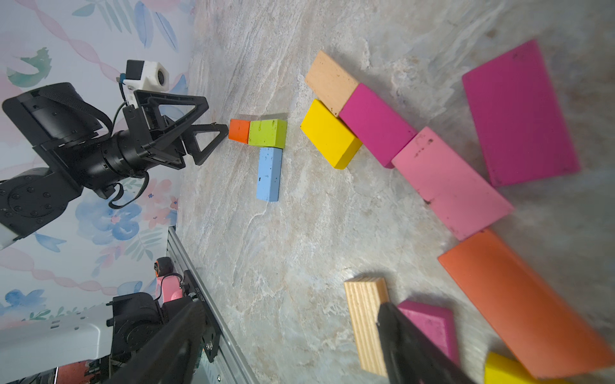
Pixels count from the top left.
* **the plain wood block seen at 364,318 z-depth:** 16.5 cm
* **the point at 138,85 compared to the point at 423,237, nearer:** The point at 423,237
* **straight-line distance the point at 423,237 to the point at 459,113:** 7.7 cm
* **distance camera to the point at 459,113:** 13.4 cm
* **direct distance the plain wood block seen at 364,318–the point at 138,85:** 38.2 cm
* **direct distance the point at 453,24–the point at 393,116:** 6.3 cm
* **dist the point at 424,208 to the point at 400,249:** 3.3 cm
